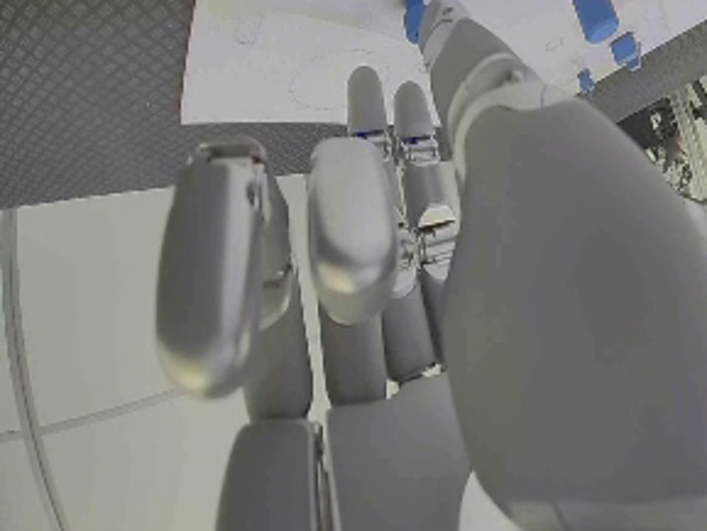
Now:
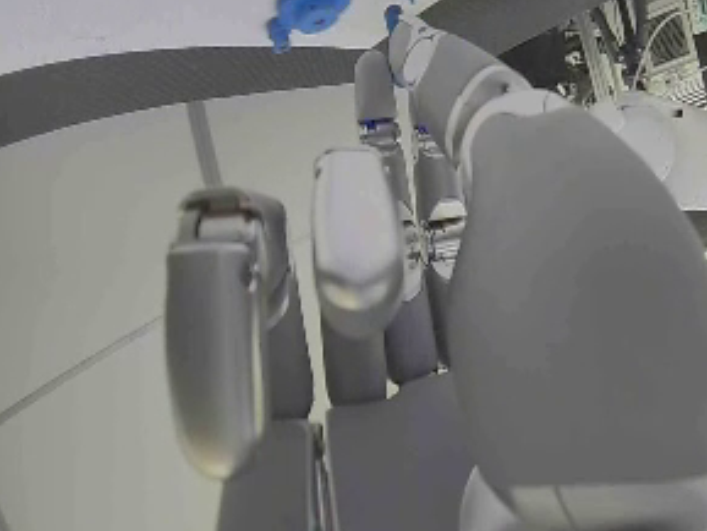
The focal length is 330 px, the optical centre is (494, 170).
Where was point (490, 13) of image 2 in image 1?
[618, 94]
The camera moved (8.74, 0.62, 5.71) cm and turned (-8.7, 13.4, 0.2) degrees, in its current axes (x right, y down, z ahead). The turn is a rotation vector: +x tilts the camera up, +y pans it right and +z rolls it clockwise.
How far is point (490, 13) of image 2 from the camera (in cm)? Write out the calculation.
Match in image 1: (618, 94)
Lens distortion: too large to triangulate
Depth by eye ≈ 47.0 cm
